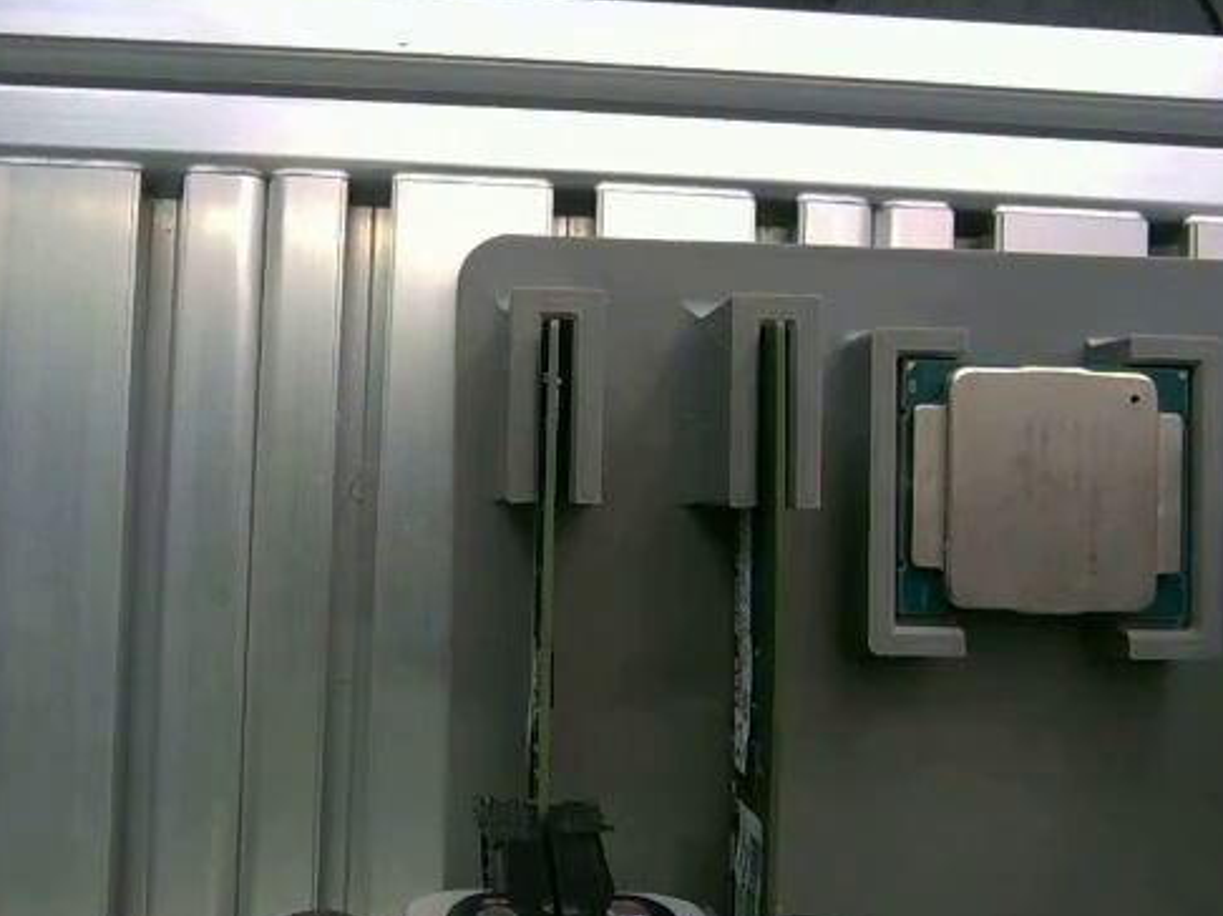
Query: Measure the width of the square silver processor at 1050,469 from the image. Answer in mm. No need to be exact.
Result: 39 mm
